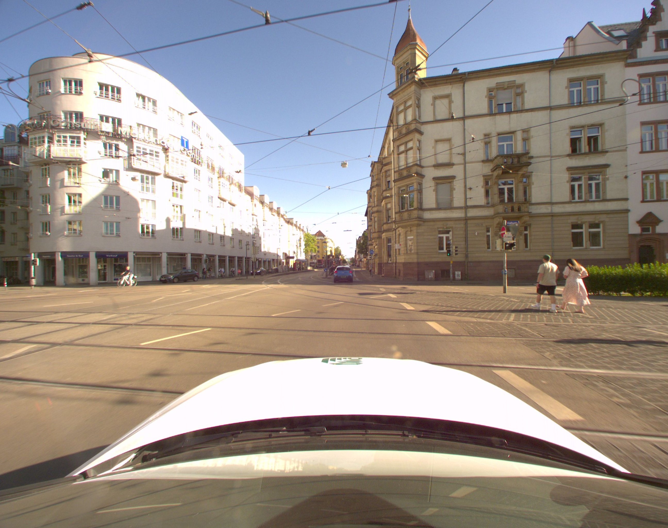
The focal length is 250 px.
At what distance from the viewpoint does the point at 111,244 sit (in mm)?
26261

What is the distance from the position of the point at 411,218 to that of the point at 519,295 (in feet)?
38.6

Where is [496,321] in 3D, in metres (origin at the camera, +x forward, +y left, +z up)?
(7.05, -4.45, -1.65)

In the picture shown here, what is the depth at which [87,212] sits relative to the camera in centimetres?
2555

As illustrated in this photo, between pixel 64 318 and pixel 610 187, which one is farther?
pixel 610 187

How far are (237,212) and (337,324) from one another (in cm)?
4414

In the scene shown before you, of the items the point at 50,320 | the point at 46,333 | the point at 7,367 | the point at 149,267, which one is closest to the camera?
the point at 7,367

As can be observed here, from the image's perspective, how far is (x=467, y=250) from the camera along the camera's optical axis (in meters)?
21.8

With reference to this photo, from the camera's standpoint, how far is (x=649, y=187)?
19.8 meters

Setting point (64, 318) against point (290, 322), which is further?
point (64, 318)

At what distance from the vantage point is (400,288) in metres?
16.2

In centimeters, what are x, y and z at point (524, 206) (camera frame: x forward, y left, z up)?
(2013, -1499, 449)

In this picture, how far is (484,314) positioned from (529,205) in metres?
17.0

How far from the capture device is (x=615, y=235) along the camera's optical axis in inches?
786

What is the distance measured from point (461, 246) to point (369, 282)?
869 centimetres

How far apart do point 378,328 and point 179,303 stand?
1010 centimetres

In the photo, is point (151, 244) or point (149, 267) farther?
point (149, 267)

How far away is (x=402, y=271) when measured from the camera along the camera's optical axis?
80.9 ft

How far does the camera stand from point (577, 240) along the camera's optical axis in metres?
25.2

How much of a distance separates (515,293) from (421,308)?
793 cm

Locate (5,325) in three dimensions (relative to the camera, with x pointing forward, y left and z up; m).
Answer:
(8.24, 10.98, -2.04)

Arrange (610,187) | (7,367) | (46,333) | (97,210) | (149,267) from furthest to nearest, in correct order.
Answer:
(149,267) → (97,210) → (610,187) → (46,333) → (7,367)

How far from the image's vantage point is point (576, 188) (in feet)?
67.4
